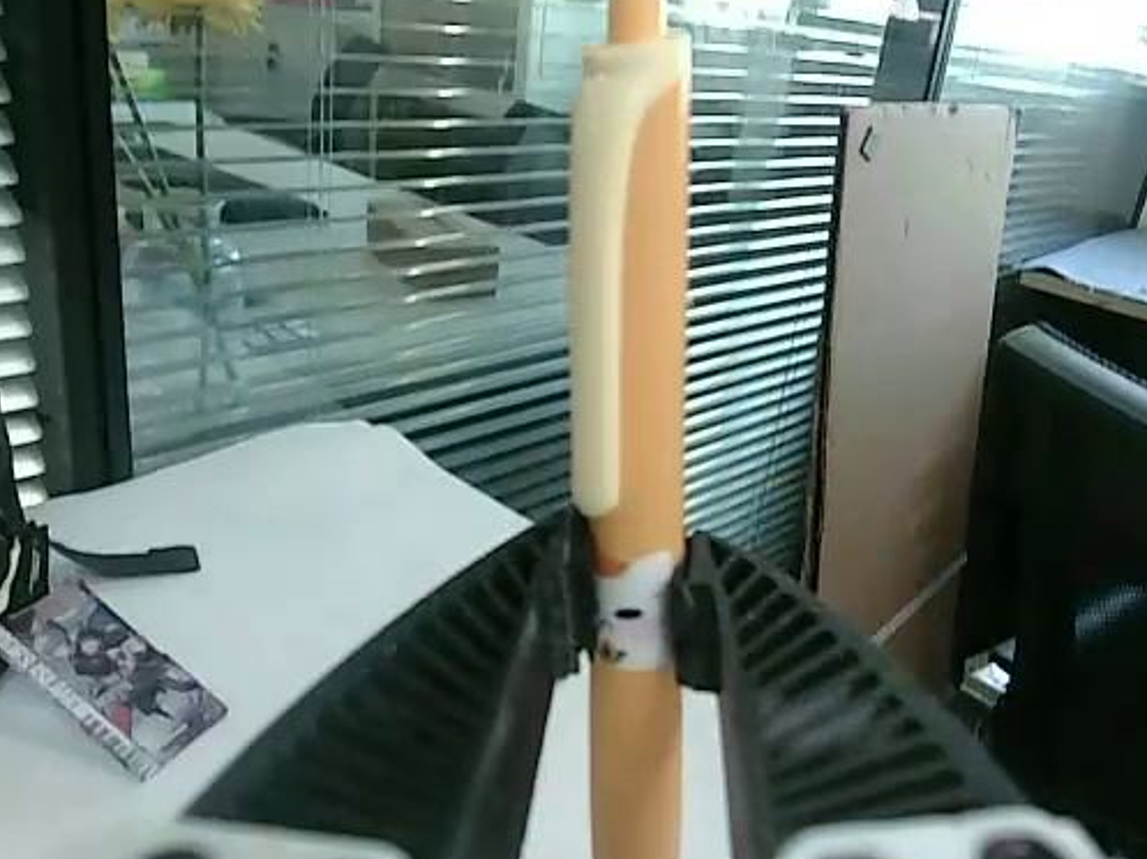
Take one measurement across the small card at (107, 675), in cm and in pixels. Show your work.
Actual span ~ 9.1 cm
Edge pixels: (33, 607), (184, 746)
Apparent span = sqrt((184 - 33)**2 + (746 - 607)**2) = 205 px
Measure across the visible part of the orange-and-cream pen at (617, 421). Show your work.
Actual span ~ 1.4 cm
Edge pixels: (571, 421), (682, 423)
Apparent span = sqrt((682 - 571)**2 + (423 - 421)**2) = 111 px
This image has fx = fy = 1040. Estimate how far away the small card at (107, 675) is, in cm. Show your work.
Depth = focal length * actual span / apparent span = 1040 * 9.1 / 205 = 46.2 cm
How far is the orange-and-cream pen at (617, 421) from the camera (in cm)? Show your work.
Depth = focal length * actual span / apparent span = 1040 * 1.4 / 111 = 13.1 cm
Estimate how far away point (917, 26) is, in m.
1.045
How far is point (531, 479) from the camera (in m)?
0.908
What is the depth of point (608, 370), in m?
0.125
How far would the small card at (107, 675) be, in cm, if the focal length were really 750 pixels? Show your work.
Depth = focal length * actual span / apparent span = 750 * 9.1 / 205 = 33.3 cm
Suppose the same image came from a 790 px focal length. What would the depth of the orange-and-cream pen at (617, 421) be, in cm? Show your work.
Depth = focal length * actual span / apparent span = 790 * 1.4 / 111 = 10.0 cm
